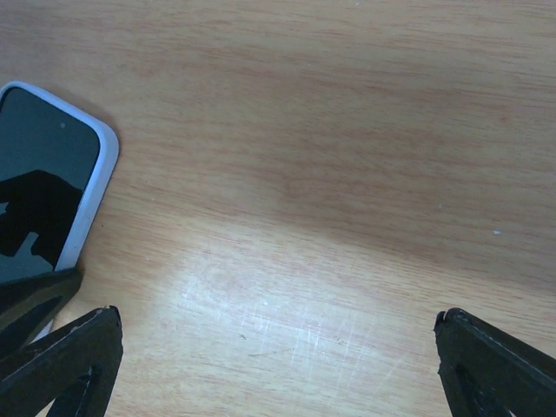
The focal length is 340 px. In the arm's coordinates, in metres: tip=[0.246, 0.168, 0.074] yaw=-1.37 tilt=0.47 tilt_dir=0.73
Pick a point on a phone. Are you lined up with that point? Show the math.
Phone: pixel (58, 152)
Spot straight below the gripper: (312, 272)
Offset right in the image ≈ -0.130 m
Offset up in the image ≈ 0.057 m
Image right, in the arm's axes = (cos(yaw), sin(yaw)) = (cos(-1.37), sin(-1.37)) = (0.199, -0.980)
Image up, in the arm's axes = (-sin(yaw), cos(yaw)) = (0.980, 0.199)
Move = offset right * image right + offset up * image up = -0.130 * (0.199, -0.980) + 0.057 * (0.980, 0.199) = (0.030, 0.139) m
Target = tip + move = (0.246, 0.168) + (0.030, 0.139) = (0.276, 0.307) m
Length of the move = sqrt(0.030^2 + 0.139^2) = 0.142 m
Lined up (within 0.02 m)? 0.142 >= 0.02, so no
